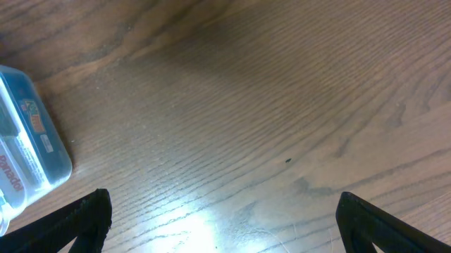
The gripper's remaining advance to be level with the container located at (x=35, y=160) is eight centimetres.
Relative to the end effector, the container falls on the left.
